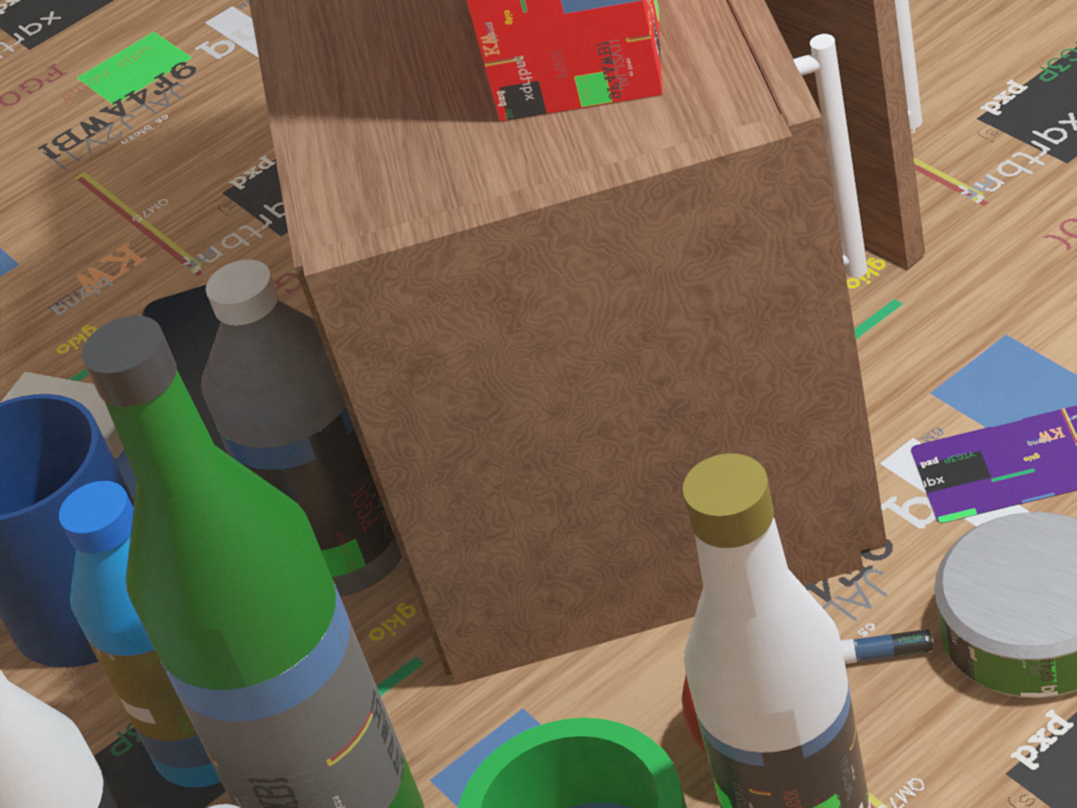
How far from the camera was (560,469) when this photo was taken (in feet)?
3.225

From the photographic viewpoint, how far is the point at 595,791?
99.1cm

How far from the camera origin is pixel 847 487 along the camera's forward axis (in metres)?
1.024

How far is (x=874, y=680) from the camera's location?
1.013 m

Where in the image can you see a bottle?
(293, 422)

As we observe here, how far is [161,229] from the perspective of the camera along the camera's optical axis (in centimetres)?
136.9

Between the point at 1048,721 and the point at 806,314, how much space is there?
20.7cm

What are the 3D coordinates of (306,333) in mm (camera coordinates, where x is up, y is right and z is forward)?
(32, -107, 1041)

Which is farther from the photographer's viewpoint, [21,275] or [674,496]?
[21,275]

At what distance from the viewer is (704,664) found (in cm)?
84.3

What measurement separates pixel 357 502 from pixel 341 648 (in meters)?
0.182

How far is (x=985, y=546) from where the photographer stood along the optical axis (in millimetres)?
1009

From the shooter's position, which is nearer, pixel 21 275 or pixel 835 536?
pixel 835 536

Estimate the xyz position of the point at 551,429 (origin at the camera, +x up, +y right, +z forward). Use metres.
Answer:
(-0.011, 0.006, 0.966)

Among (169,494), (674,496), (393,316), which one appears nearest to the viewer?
(169,494)

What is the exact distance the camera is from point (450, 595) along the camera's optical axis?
3.352 ft

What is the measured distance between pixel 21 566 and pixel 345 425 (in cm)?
16.9

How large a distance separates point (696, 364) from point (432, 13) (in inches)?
7.85
